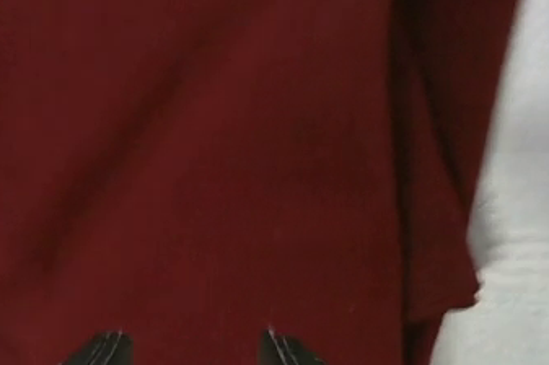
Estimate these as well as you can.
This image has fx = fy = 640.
The remaining forward travel before the fingers are even with the maroon cloth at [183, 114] is ninety-eight millimetres.
